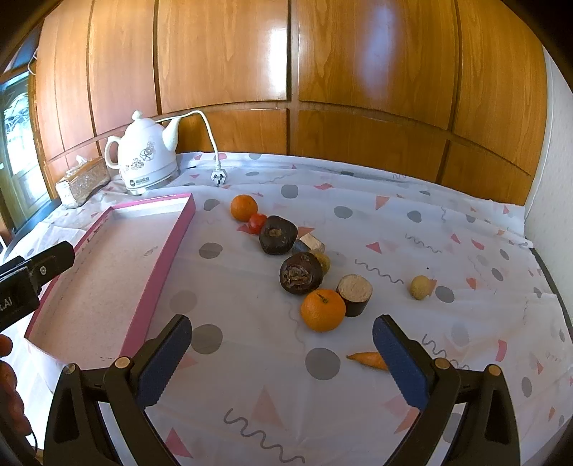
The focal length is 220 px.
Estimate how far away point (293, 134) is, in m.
0.47
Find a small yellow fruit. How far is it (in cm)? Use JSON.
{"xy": [420, 287], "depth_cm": 21.2}
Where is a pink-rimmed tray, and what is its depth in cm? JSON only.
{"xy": [106, 290], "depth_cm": 20.8}
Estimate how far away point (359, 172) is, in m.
0.46
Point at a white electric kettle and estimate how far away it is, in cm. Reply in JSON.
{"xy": [146, 151], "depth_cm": 38.0}
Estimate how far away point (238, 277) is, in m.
0.24
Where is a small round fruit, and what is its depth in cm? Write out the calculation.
Position in the image: (323, 309)
Opposite edges: (307, 325), (338, 295)
Span in the image = sqrt((338 - 307)^2 + (325 - 295)^2) = 43 px
Physical span: about 3.7 cm
Depth = focal length * physical span / span in the image = 220 * 3.7 / 43 = 18.9 cm
